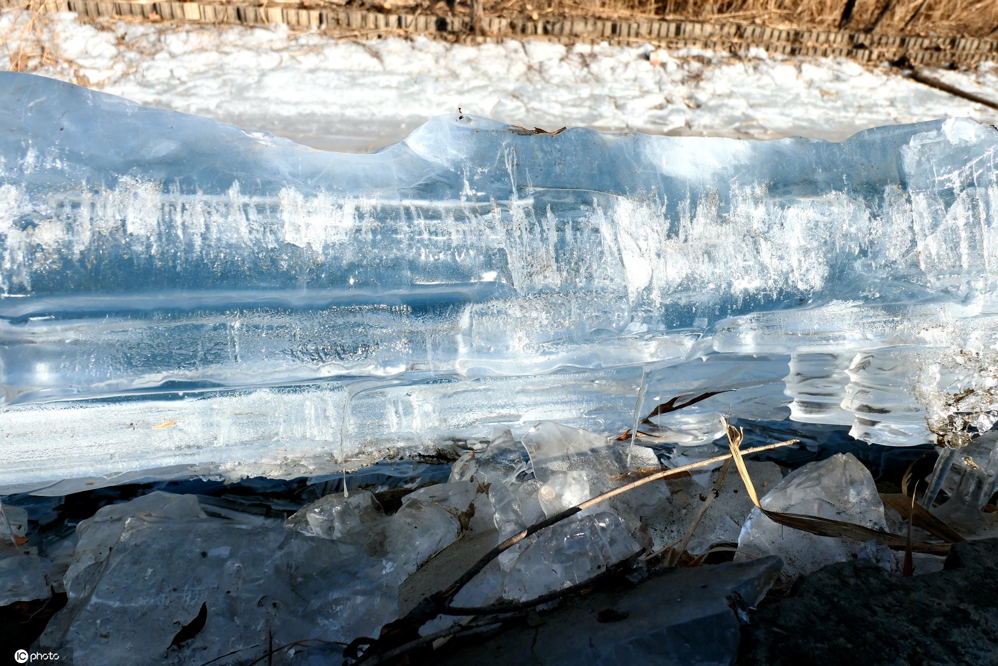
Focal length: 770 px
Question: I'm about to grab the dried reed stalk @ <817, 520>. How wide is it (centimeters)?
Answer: 1.2 centimeters

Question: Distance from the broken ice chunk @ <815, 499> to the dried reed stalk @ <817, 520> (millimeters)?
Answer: 34 millimeters

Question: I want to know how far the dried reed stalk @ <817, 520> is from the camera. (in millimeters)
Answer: 589 millimeters

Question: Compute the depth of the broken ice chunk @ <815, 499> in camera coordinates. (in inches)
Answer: 24.4 inches

